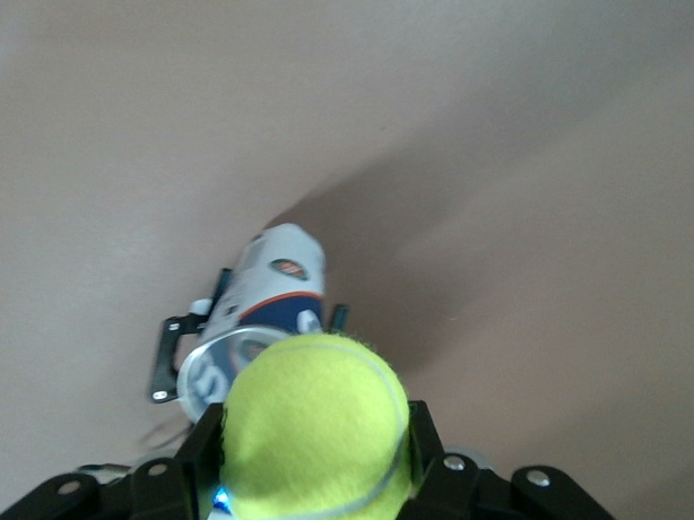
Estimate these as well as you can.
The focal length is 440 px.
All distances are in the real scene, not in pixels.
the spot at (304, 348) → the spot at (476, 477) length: 6.5 centimeters.
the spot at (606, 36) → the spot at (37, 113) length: 49.2 centimeters.
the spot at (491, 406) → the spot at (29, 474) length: 57.7 centimeters.
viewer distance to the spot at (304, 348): 14.7 centimeters.
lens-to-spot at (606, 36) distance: 35.6 centimeters.
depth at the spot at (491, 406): 49.5 centimeters.
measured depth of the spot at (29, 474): 54.9 centimeters.
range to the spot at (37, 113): 38.4 centimeters.
